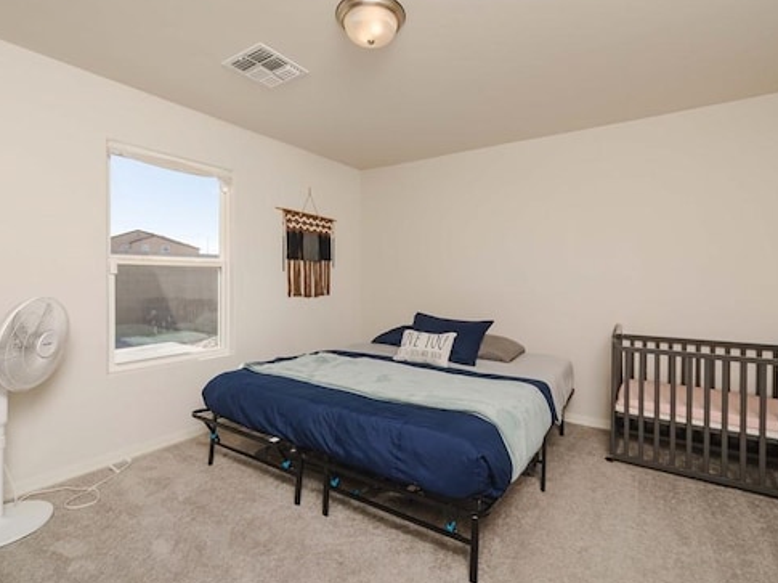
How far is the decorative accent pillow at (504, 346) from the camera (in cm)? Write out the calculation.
Edge pixels: (481, 345), (525, 352)
Physical size ≈ 36.2 cm
Size in the image = √((525 - 481)² + (352 - 345)²) = 45 px
Focal length ≈ 410 px
Depth = focal length × physical size / size in the image = 410 × 36.2 / 45 = 329.8 cm
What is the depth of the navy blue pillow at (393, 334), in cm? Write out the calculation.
Edge pixels: (372, 339), (410, 327)
Physical size ≈ 36.1 cm
Size in the image = √((410 - 372)² + (339 - 327)²) = 40 px
Depth = focal length × physical size / size in the image = 410 × 36.1 / 40 = 370.0 cm
